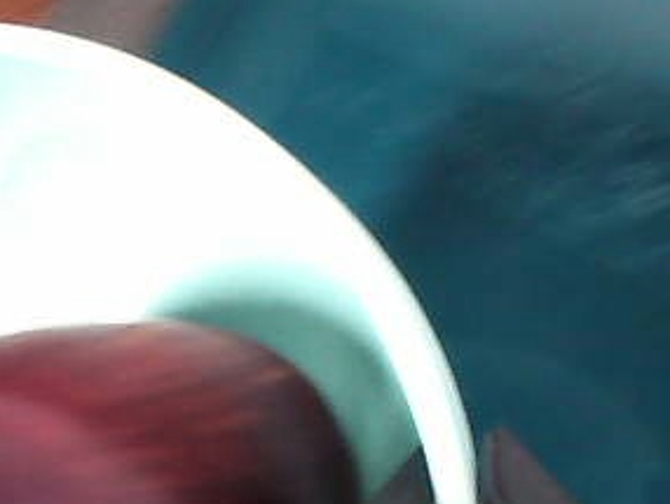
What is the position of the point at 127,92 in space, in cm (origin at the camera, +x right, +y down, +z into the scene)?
(-2.2, -1.7, 11.6)

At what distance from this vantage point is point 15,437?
119 mm

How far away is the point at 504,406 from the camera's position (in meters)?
0.234

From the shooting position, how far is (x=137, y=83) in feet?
0.367

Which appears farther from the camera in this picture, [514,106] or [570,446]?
[514,106]

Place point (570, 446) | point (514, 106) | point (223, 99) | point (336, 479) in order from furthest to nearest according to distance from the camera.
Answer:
point (223, 99) > point (514, 106) > point (570, 446) > point (336, 479)

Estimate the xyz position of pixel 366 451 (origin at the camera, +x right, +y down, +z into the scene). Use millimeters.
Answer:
(5, 28, 150)

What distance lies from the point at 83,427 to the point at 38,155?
4.3cm

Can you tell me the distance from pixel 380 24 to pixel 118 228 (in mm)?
129

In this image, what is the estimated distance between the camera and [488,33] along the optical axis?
25.4 centimetres

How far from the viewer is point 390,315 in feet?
0.335

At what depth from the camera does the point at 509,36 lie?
9.92 inches

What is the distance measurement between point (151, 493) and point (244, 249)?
0.042 m

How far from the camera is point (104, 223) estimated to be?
0.156 metres

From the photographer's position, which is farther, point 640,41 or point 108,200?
point 640,41

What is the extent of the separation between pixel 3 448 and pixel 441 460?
48 millimetres

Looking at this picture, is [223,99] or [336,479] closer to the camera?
[336,479]

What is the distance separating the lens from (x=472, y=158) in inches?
9.81

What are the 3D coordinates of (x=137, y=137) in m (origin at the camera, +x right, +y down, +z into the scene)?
(-0.025, -0.015, 0.138)

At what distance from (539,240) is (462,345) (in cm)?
3.0

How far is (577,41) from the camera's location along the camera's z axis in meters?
0.245

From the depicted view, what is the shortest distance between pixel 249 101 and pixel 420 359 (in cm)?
18.2

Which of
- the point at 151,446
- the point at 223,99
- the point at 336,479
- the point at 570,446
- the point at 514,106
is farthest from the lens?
the point at 223,99
